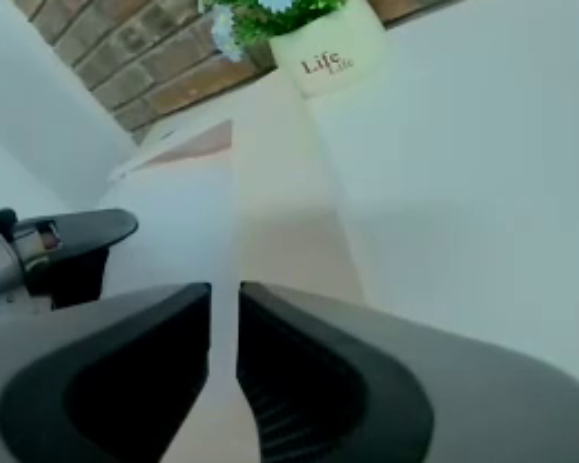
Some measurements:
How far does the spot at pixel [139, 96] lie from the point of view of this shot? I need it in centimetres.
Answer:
It's 51.6 centimetres away.
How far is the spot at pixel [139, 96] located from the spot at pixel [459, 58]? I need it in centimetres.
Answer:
My estimate is 49.7 centimetres.
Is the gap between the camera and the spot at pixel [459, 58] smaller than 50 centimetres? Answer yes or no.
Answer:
yes
